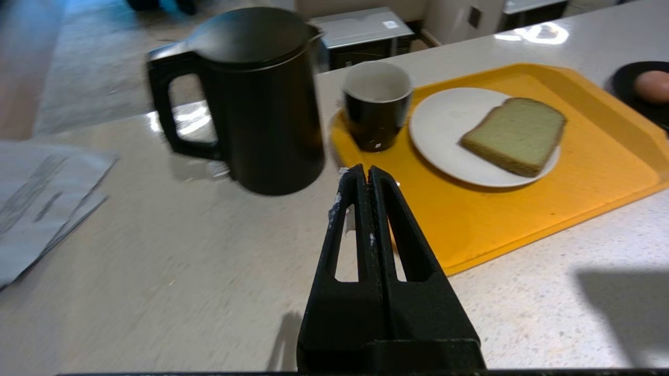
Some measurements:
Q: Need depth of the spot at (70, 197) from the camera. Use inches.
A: about 17.1 in
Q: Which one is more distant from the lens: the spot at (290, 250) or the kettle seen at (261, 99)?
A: the spot at (290, 250)
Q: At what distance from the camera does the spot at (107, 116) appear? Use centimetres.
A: about 185.8 cm
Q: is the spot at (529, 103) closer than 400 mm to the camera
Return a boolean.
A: false
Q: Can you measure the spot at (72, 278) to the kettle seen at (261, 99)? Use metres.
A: about 0.287 m
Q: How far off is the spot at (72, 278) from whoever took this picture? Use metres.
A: about 0.367 m
